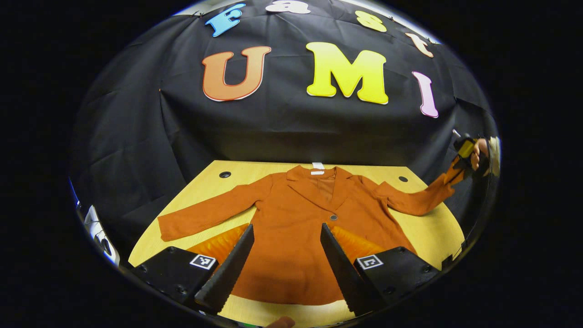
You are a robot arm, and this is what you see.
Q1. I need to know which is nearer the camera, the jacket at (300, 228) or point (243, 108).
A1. The jacket at (300, 228).

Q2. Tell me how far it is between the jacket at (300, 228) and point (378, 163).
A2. Approx. 55.0 cm.

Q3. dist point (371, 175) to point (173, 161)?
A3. Approx. 98.1 cm.

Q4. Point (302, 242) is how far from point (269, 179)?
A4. Approx. 31.5 cm.

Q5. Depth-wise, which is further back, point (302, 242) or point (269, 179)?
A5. Point (269, 179).

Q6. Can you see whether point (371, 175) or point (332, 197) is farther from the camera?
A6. Point (371, 175).

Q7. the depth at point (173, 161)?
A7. Approx. 57.5 cm.

